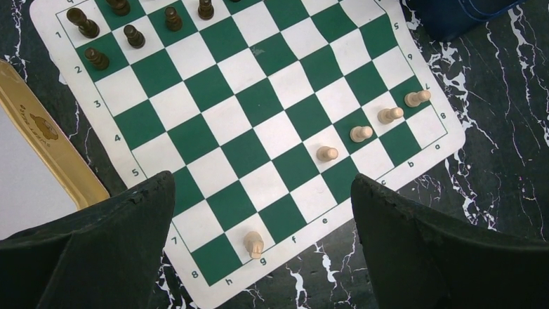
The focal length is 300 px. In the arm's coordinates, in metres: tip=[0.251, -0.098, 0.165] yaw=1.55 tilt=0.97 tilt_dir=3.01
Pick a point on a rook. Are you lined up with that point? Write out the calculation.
Rook: pixel (76, 17)
Going straight down, the gripper lands at: (241, 174)
Gap right in the image ≈ -0.145 m
Gap up in the image ≈ 0.135 m
Image right, in the arm's axes = (cos(yaw), sin(yaw)) = (cos(1.55), sin(1.55)) = (0.021, 1.000)
Image up, in the arm's axes = (-sin(yaw), cos(yaw)) = (-1.000, 0.021)
Move = gap right × image right + gap up × image up = -0.145 × (0.021, 1.000) + 0.135 × (-1.000, 0.021) = (-0.138, -0.142) m
New position = tip + move = (0.251, -0.098) + (-0.138, -0.142) = (0.113, -0.240) m
Distance to move = √((-0.138)² + (-0.142)²) = 0.198 m
Lined up (within 0.02 m)? 0.198 ≥ 0.02, so no
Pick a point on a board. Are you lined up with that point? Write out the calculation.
Board: pixel (215, 105)
Going straight down, the gripper lands at: (241, 174)
Gap right in the image ≈ -0.025 m
Gap up in the image ≈ 0.067 m
Image right, in the arm's axes = (cos(yaw), sin(yaw)) = (cos(1.55), sin(1.55)) = (0.021, 1.000)
Image up, in the arm's axes = (-sin(yaw), cos(yaw)) = (-1.000, 0.021)
Move = gap right × image right + gap up × image up = -0.025 × (0.021, 1.000) + 0.067 × (-1.000, 0.021) = (-0.068, -0.024) m
New position = tip + move = (0.251, -0.098) + (-0.068, -0.024) = (0.183, -0.122) m
Distance to move = √((-0.068)² + (-0.024)²) = 0.072 m
Lined up (within 0.02 m)? 0.072 ≥ 0.02, so no
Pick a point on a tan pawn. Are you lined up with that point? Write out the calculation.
Tan pawn: pixel (415, 98)
Going straight down, the gripper lands at: (241, 174)
Gap right in the image ≈ 0.179 m
Gap up in the image ≈ 0.078 m
Image right, in the arm's axes = (cos(yaw), sin(yaw)) = (cos(1.55), sin(1.55)) = (0.021, 1.000)
Image up, in the arm's axes = (-sin(yaw), cos(yaw)) = (-1.000, 0.021)
Move = gap right × image right + gap up × image up = 0.179 × (0.021, 1.000) + 0.078 × (-1.000, 0.021) = (-0.074, 0.181) m
New position = tip + move = (0.251, -0.098) + (-0.074, 0.181) = (0.177, 0.083) m
Distance to move = √((-0.074)² + 0.181²) = 0.196 m
Lined up (within 0.02 m)? 0.196 ≥ 0.02, so no
